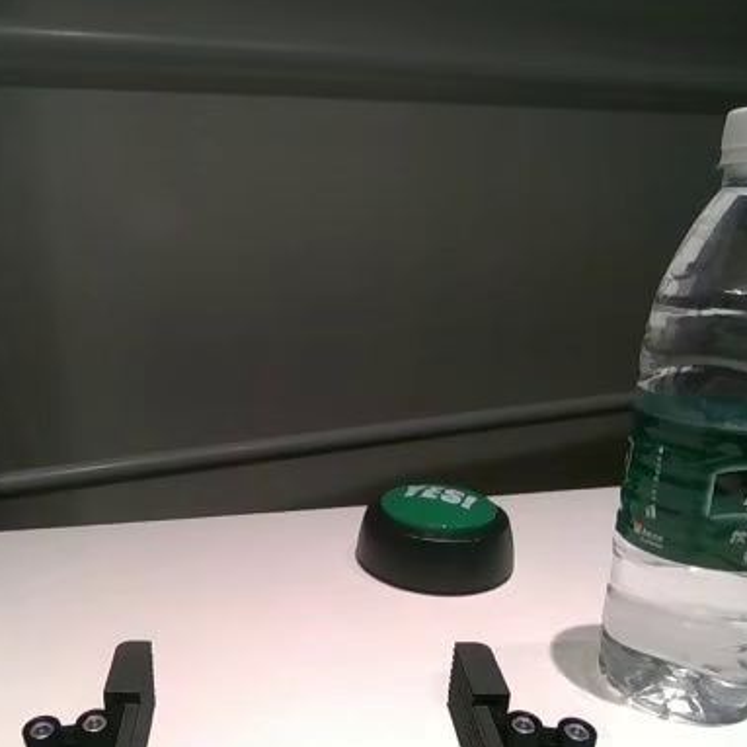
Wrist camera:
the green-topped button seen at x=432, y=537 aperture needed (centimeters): 7.8
